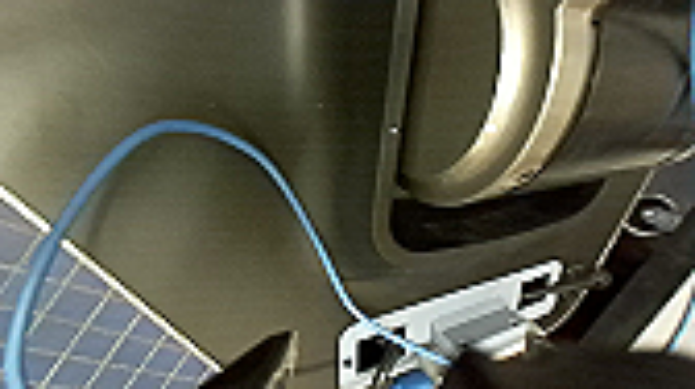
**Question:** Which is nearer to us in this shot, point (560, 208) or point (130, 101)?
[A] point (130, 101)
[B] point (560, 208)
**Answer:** A

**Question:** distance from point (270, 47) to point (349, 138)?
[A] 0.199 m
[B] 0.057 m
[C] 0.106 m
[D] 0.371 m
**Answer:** B

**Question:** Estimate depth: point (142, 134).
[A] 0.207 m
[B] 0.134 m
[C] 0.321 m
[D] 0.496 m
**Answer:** B

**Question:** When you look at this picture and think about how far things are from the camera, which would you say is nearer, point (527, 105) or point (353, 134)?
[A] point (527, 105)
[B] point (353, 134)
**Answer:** A

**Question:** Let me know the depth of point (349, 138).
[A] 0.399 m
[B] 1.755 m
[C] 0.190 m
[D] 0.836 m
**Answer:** C

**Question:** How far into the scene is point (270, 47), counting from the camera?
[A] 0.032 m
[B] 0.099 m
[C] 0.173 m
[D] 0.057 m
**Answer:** C

